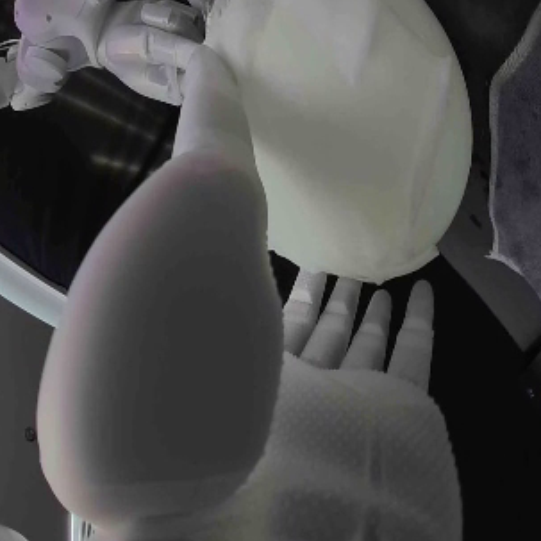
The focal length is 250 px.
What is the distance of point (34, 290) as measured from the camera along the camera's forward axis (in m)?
0.976

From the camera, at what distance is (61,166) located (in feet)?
2.626

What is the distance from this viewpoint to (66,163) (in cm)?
80.6

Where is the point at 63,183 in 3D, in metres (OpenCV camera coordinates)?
(-0.967, -0.303, 0.844)

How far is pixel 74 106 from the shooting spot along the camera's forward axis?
0.690m

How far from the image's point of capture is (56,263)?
1.058m

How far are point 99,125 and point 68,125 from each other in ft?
0.468

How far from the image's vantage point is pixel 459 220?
0.681ft

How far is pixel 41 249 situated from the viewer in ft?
3.181

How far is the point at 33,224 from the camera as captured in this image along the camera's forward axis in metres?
0.872

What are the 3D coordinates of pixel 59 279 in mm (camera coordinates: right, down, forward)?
(-1259, 85, 1127)

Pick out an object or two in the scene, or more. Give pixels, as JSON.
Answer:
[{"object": "mask", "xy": [347, 68]}]
